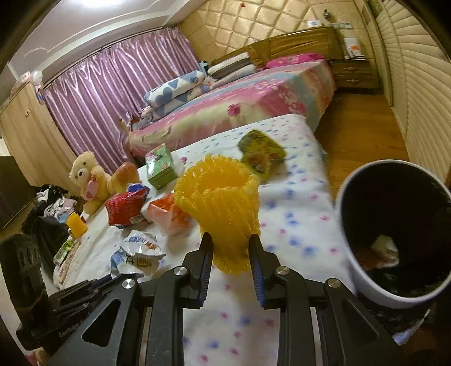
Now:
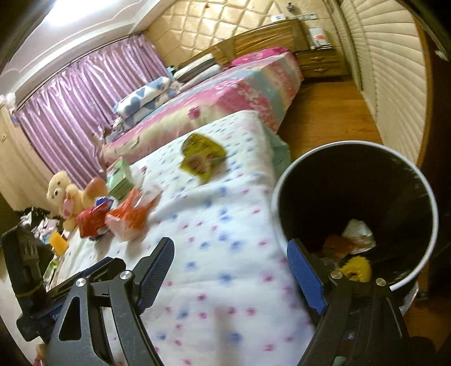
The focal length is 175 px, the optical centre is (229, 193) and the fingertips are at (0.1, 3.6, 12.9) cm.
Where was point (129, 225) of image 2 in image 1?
[173, 218]
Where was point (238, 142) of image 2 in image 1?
[295, 146]
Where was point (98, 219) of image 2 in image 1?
[132, 207]
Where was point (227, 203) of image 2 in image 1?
[293, 207]
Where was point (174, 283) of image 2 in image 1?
[233, 287]
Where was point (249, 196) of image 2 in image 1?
[318, 202]
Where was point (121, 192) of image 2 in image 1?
[163, 181]
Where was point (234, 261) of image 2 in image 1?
[308, 267]
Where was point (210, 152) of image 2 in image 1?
[273, 152]
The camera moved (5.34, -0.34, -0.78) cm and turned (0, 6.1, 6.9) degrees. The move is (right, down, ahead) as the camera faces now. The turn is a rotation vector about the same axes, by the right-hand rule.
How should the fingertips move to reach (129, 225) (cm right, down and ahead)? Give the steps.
In image 1: (173, 218)
Lens distortion: too large to triangulate
Depth by eye: about 21.5 cm
Right of the camera: about -14.1 cm
Down from the camera: about 4.5 cm
Offset = (right, down, depth) - fingertips = (-14.1, 4.5, 21.5) - (0.1, 3.6, 12.9) = (-14.2, 0.9, 8.6) cm
Between the fingers? no
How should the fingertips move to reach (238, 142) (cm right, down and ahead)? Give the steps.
In image 1: (295, 146)
Lens distortion: too large to triangulate
Depth by eye: about 27.6 cm
Right of the camera: about 1.4 cm
Down from the camera: about -8.3 cm
Offset = (right, down, depth) - fingertips = (1.4, -8.3, 27.6) - (0.1, 3.6, 12.9) = (1.3, -11.9, 14.7) cm
Between the fingers? no
